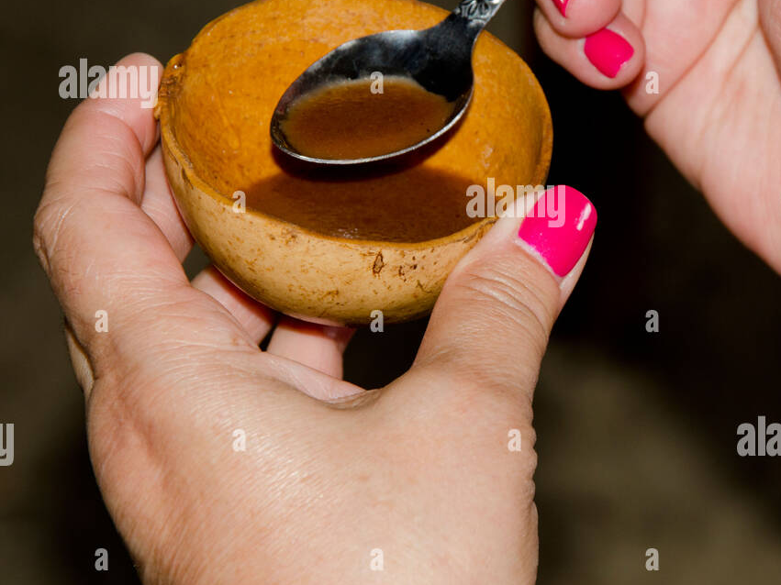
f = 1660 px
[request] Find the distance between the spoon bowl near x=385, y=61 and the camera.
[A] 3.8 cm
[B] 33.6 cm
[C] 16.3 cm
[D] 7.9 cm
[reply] B
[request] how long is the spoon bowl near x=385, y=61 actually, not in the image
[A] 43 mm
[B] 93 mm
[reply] A
